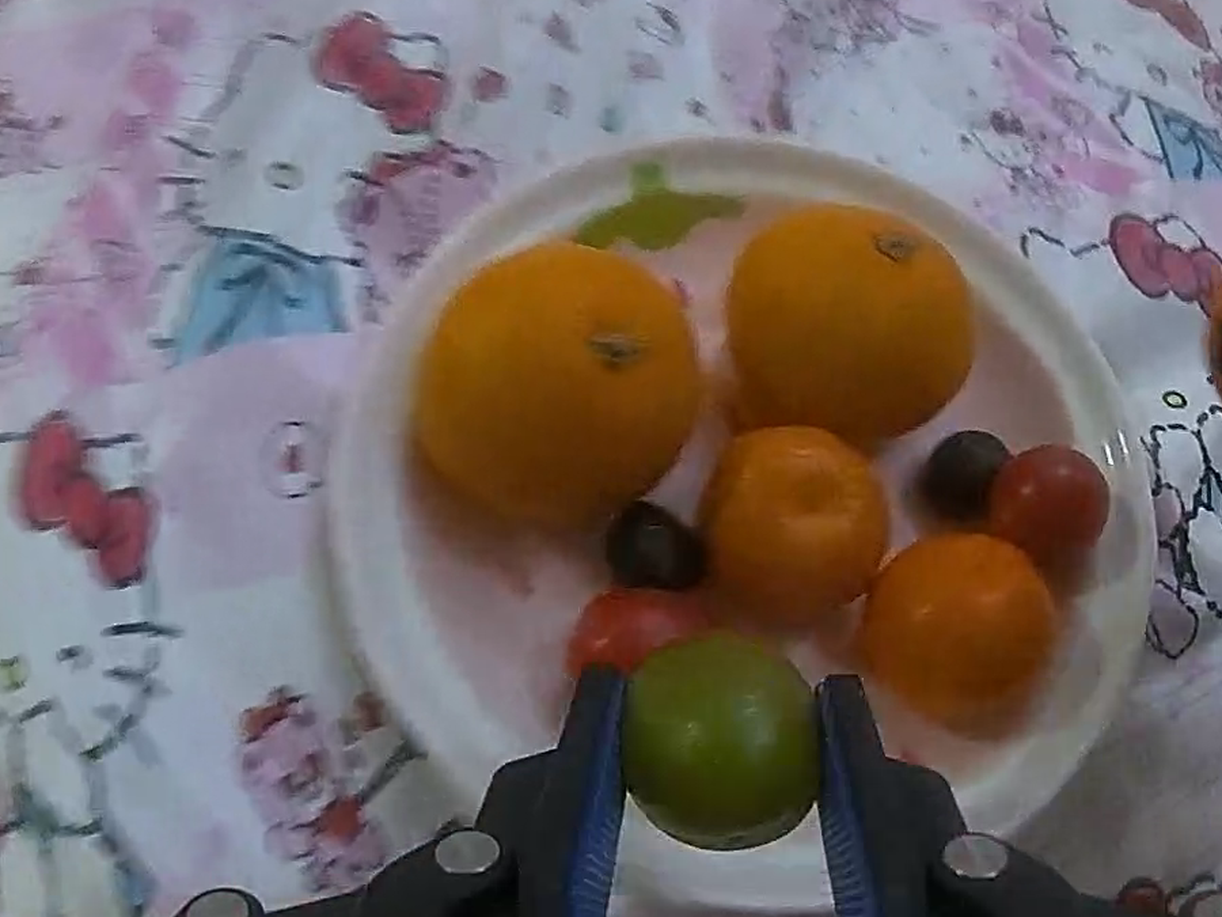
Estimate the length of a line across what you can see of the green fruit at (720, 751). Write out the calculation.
Physical size ≈ 3.0 cm
Endpoints: (720, 633), (720, 848)
Apparent size = 848 − 633 = 215 px
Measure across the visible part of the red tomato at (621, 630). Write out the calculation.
Physical size ≈ 2.9 cm
Endpoints: (570, 637), (707, 619)
Apparent size = √((707 − 570)² + (637 − 619)²) = 138 px
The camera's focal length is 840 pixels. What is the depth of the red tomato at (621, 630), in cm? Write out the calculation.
Depth = focal length × physical size / apparent size = 840 × 2.9 / 138 = 17.7 cm
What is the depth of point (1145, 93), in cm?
27.0
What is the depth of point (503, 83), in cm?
22.8
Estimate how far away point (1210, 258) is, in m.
0.24
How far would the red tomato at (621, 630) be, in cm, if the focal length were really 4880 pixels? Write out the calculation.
Depth = focal length × physical size / apparent size = 4880 × 2.9 / 138 = 102.6 cm
